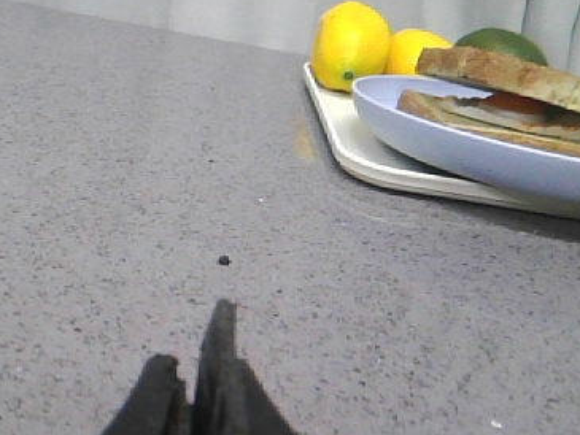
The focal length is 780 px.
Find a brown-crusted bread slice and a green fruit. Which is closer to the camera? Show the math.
Brown-crusted bread slice: at (474, 65), depth ≈ 45.8 cm
Green fruit: at (512, 40), depth ≈ 63.3 cm
Comparison: 45.8 < 63.3
Closer to the camera: brown-crusted bread slice
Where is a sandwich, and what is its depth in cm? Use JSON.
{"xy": [541, 105], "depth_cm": 48.9}
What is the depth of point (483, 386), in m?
0.29
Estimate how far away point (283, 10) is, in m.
0.75
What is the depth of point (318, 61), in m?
0.63
